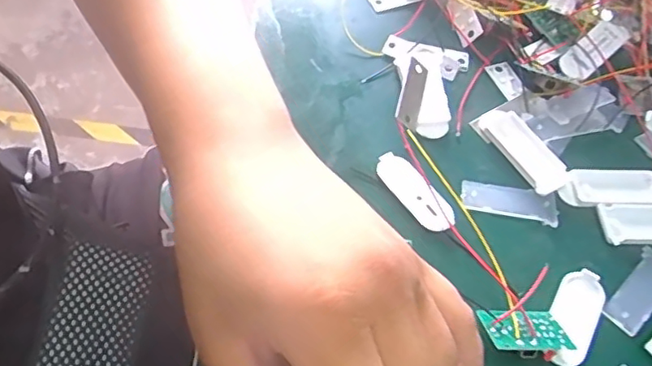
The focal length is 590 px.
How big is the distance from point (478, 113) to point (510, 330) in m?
0.132

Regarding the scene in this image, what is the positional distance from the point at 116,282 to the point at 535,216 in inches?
8.70

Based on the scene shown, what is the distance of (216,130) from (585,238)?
0.195m

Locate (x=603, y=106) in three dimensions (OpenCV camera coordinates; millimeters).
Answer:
(161, -45, 356)

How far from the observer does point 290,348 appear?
7.32 inches

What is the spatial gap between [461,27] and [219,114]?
0.199 meters

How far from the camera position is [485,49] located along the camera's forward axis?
1.217ft

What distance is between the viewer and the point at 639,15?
1.293ft

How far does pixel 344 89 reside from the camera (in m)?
0.349

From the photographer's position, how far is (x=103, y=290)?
30.9 cm

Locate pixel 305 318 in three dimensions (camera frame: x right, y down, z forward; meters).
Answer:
(-0.006, 0.042, 0.184)

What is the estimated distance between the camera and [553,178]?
31.9 centimetres

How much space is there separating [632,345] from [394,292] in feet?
0.468

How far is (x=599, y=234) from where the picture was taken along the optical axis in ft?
1.020

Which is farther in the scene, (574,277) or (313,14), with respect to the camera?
(313,14)

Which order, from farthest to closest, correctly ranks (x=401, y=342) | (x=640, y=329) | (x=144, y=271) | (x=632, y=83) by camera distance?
1. (x=632, y=83)
2. (x=144, y=271)
3. (x=640, y=329)
4. (x=401, y=342)

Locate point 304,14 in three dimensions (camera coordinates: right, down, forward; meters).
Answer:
(-0.014, -0.108, 0.378)

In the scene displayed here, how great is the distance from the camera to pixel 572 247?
1.003ft

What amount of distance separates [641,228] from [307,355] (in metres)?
0.210

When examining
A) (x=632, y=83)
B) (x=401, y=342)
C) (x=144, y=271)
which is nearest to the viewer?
(x=401, y=342)

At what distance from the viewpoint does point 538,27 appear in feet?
1.239

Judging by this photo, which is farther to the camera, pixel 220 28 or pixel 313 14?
pixel 313 14
